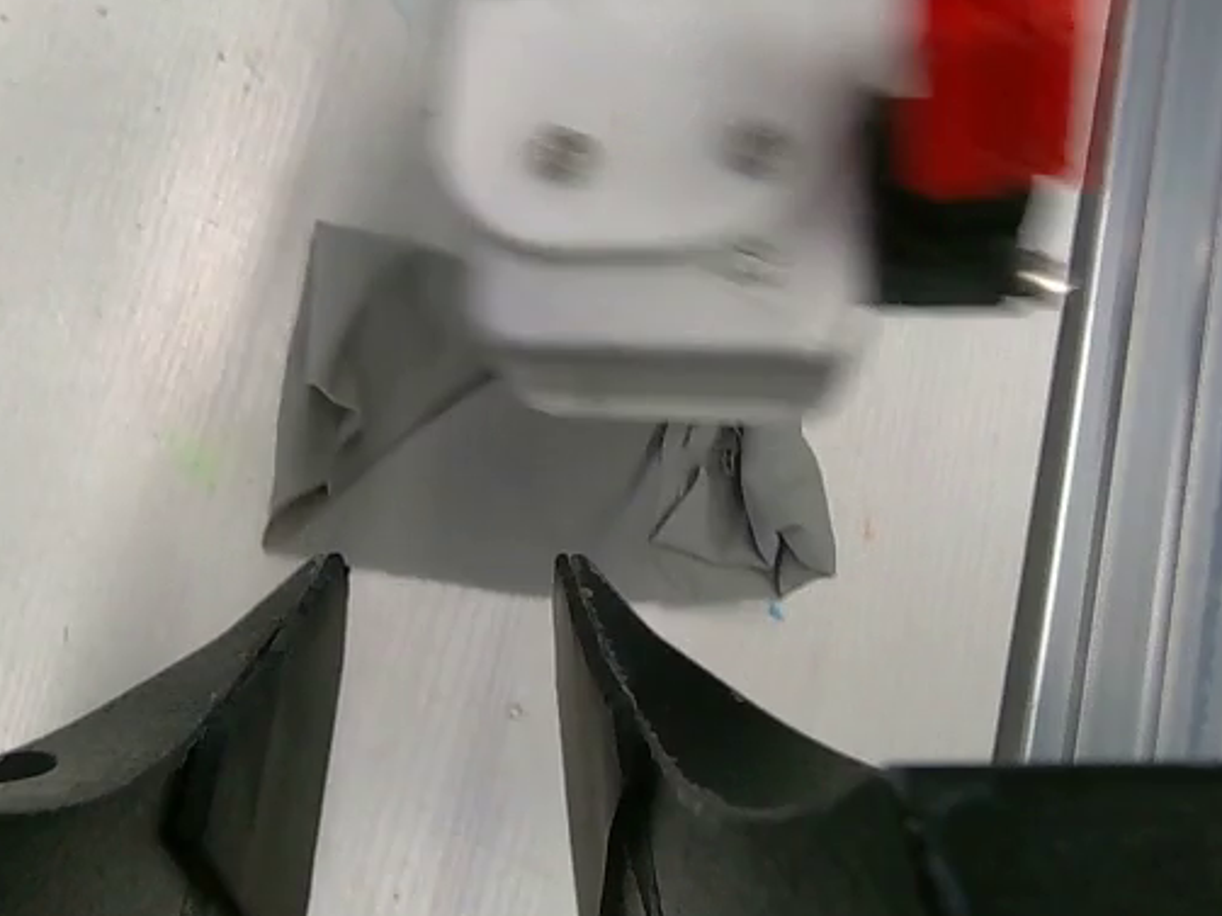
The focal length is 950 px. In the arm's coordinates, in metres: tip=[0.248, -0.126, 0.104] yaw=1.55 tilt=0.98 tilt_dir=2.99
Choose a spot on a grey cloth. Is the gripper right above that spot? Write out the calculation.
Grey cloth: at (419, 470)
Where the gripper would land: (395, 557)
Gap right in the image ≈ 0.006 m
Gap up in the image ≈ 0.023 m
Image right, in the arm's axes = (cos(yaw), sin(yaw)) = (cos(1.55), sin(1.55)) = (0.021, 1.000)
Image up, in the arm's axes = (-sin(yaw), cos(yaw)) = (-1.000, 0.021)
Move = gap right × image right + gap up × image up = 0.006 × (0.021, 1.000) + 0.023 × (-1.000, 0.021) = (-0.023, 0.006) m
Goal = tip + move = (0.248, -0.126) + (-0.023, 0.006) = (0.225, -0.120) m
Distance to move = √((-0.023)² + 0.006²) = 0.024 m
Lined up (within 0.02 m)? 0.024 ≥ 0.02, so no
